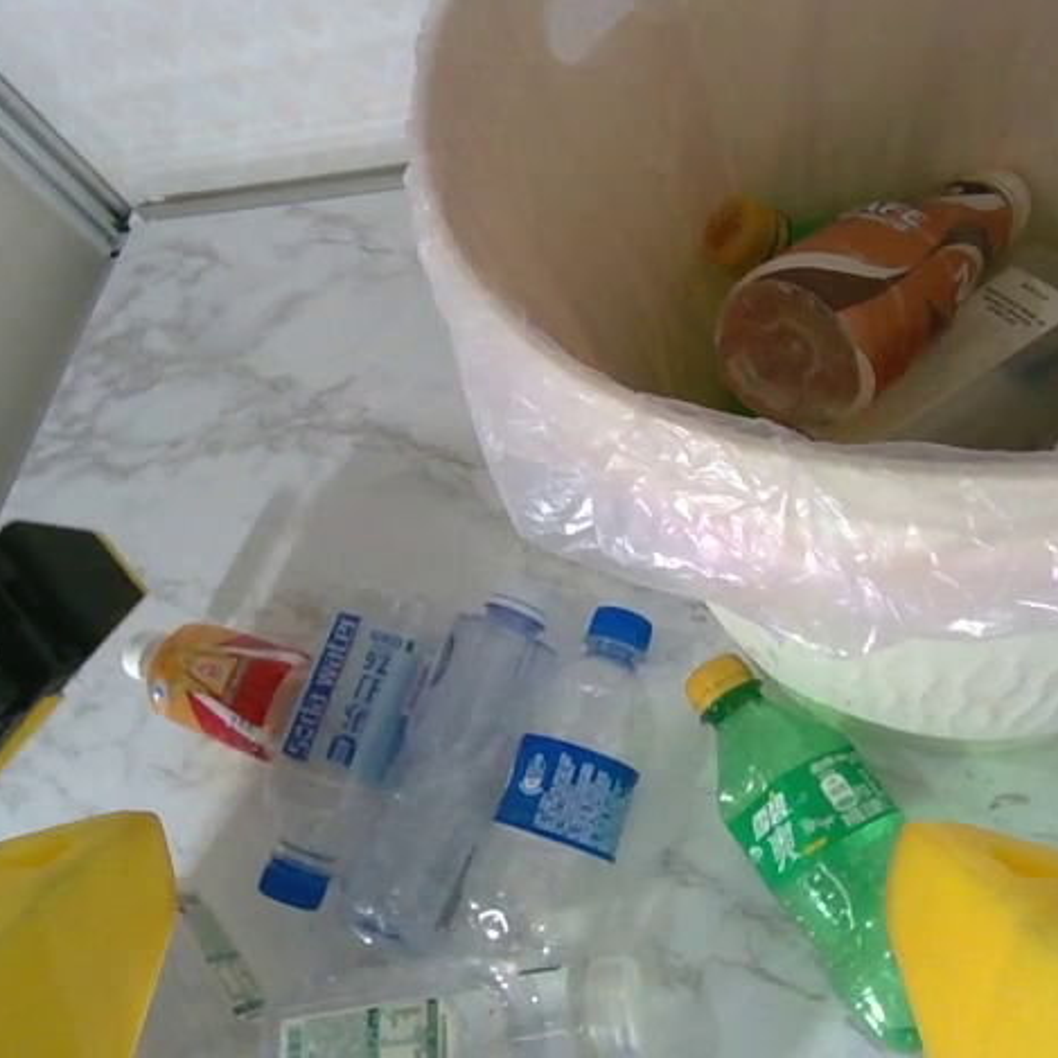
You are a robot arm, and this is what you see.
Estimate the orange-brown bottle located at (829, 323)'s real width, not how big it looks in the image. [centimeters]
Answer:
5.3 cm
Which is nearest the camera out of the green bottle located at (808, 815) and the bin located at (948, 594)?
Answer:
the bin
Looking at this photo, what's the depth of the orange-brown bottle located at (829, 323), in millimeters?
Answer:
280 mm
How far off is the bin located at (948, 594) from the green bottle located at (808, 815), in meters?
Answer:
0.222 m
